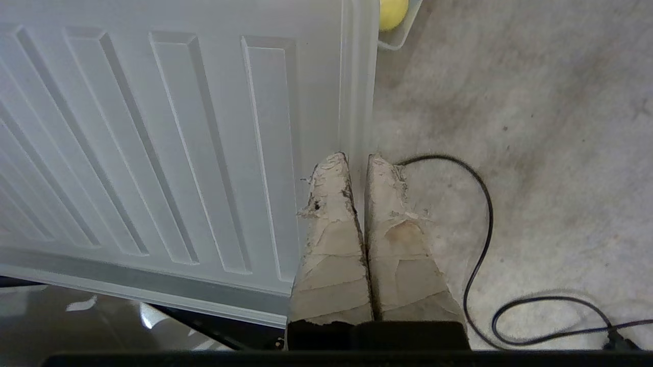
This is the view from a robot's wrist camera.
<question>distance from camera to pixel <611, 279>?</question>
<answer>roughly 525 millimetres</answer>
<question>What depth does the camera see pixel <627, 276> at?</question>
<answer>roughly 523 millimetres</answer>
<question>distance pixel <400, 54> and pixel <627, 276></question>
<answer>roughly 508 millimetres</answer>
